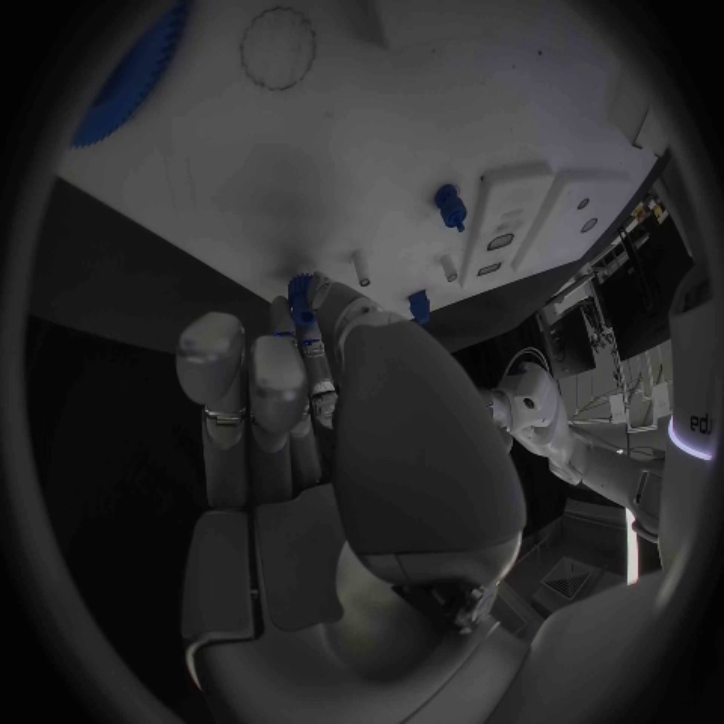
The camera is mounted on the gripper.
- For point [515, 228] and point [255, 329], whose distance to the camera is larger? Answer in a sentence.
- Ranking point [515, 228] and point [255, 329] by depth, the farther comes out as point [255, 329].
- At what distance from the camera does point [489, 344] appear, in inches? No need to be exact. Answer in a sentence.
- The distance from the camera to point [489, 344] is 48 inches.
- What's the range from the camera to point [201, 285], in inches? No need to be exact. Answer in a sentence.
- Looking through the camera, point [201, 285] is about 4 inches away.
